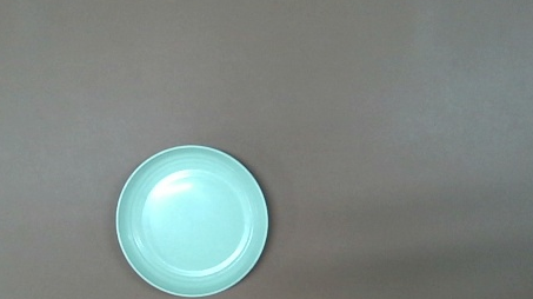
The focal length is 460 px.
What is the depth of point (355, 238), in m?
0.615
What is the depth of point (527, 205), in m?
0.601
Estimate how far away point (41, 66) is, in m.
0.616
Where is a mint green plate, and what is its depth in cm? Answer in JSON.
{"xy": [192, 223], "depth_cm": 61.8}
